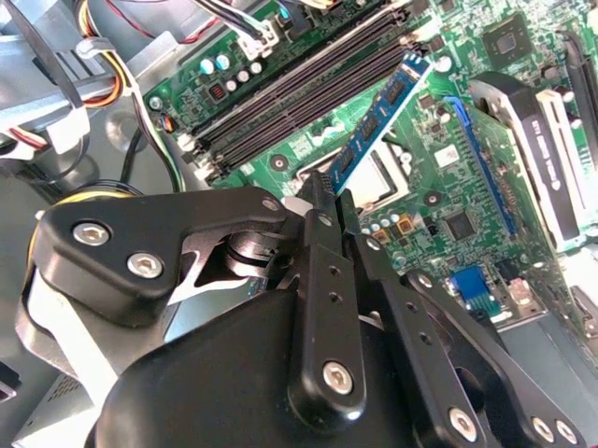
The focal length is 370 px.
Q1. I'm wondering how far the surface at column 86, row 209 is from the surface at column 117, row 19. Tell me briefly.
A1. Looks like 19.4 cm.

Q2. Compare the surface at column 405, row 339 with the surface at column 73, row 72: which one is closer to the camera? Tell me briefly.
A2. That would be the surface at column 405, row 339.

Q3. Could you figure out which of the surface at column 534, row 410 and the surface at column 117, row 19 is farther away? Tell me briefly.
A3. The surface at column 117, row 19 is the more distant one.

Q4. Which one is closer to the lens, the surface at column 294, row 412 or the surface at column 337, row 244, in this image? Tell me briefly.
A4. The surface at column 294, row 412 is nearer the lens.

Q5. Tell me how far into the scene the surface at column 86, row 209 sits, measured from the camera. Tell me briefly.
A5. 8.0 cm from the camera.

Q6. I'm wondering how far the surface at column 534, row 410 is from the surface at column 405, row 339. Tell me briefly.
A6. 3.5 cm or so.

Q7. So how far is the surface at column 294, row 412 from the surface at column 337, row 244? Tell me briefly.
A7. Looks like 6.5 cm.

